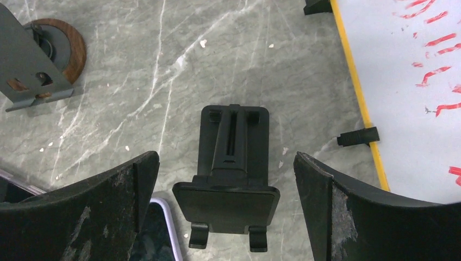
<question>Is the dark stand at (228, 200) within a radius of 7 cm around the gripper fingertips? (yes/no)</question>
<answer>Yes</answer>
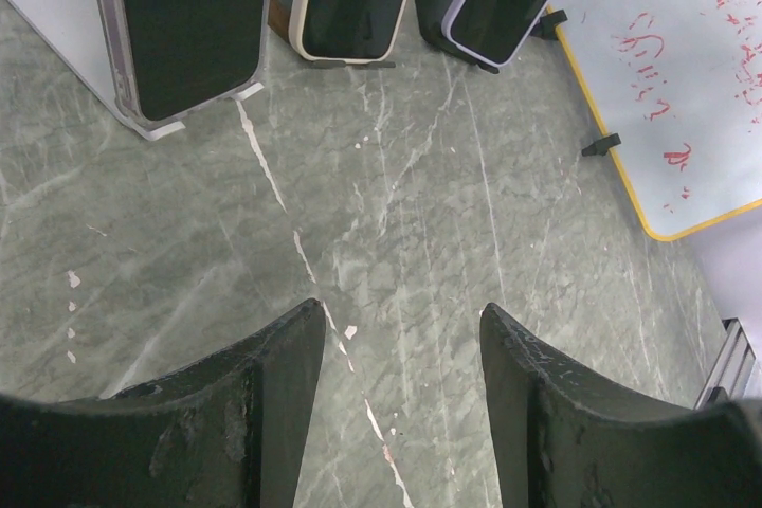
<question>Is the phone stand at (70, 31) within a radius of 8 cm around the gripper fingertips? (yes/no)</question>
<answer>No</answer>
